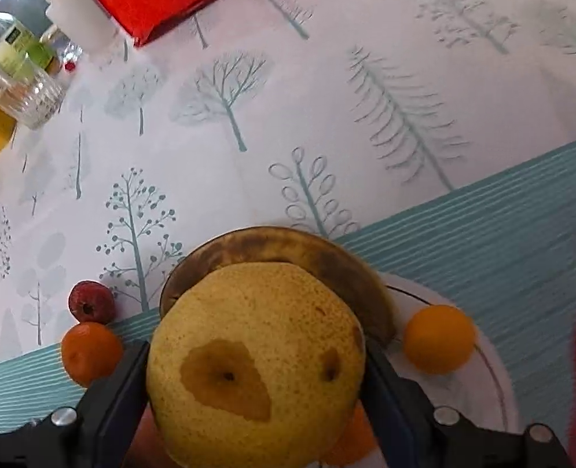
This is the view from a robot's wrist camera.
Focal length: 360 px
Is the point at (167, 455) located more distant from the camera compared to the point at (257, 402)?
yes
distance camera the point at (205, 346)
8.7 centimetres
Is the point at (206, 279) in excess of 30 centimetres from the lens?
no
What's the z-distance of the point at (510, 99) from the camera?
19.6 centimetres
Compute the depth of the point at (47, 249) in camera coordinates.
27.5 centimetres
